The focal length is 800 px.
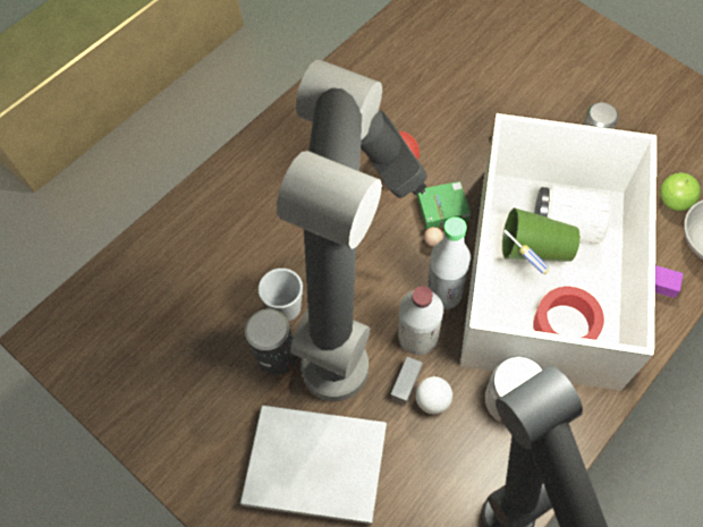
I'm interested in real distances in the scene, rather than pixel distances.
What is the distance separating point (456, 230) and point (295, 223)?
0.326 metres

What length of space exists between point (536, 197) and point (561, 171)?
0.064 m

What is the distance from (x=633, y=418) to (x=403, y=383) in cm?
103.9

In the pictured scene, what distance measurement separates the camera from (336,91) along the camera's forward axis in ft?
3.332

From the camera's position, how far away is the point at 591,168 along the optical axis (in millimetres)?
1362

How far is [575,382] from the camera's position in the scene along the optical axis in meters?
1.253

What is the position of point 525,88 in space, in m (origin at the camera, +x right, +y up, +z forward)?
(0.337, 0.338, 1.524)

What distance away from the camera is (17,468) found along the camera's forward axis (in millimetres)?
2032

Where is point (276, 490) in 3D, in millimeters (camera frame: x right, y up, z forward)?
(-111, -335, 1183)

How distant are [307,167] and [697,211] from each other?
0.829 metres

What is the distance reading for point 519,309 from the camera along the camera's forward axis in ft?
4.317

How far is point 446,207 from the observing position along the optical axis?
1.380 meters

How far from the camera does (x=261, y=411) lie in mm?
1237

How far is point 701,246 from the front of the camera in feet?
4.446

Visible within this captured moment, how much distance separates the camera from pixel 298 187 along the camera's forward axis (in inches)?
33.37

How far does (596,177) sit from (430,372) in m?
0.461

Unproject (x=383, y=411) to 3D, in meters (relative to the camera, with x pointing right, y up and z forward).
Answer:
(0.051, -0.234, 1.251)
